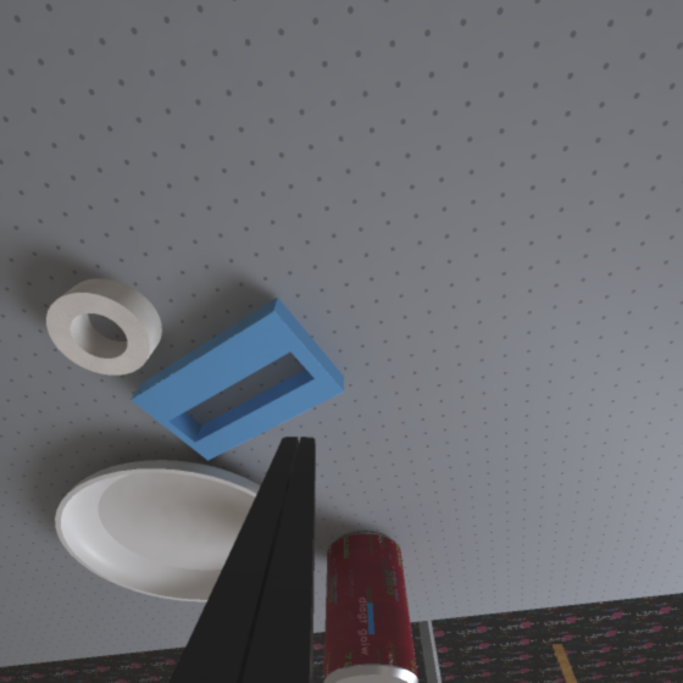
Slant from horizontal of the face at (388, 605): 90 deg
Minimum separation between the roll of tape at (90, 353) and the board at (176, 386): 1.5 cm
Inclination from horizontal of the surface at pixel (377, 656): 90 deg
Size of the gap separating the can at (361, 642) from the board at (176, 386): 16.1 cm
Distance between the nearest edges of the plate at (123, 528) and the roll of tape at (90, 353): 8.6 cm
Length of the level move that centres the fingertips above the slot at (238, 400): 9.8 cm
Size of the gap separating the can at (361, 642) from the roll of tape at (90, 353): 25.0 cm
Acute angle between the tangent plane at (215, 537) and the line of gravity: 90 deg
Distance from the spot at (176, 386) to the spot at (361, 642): 24.1 cm
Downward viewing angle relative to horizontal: 57 deg
